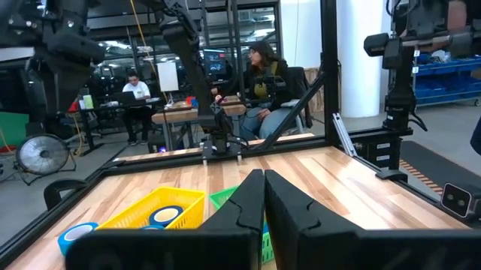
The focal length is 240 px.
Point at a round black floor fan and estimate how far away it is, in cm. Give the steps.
Position in the image: (42, 151)
Edges: (32, 135), (50, 174)
Apparent size = √((50 − 32)² + (174 − 135)²) = 43 px
True size ≈ 54.4 cm
Depth = focal length × true size / apparent size = 240 × 54.4 / 43 = 303.6 cm
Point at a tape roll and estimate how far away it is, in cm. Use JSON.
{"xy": [69, 232], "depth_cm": 41.9}
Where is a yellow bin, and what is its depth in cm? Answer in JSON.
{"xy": [166, 196], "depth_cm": 48.1}
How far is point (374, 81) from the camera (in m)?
3.882
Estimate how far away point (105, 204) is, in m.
0.561
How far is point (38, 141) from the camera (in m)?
3.170
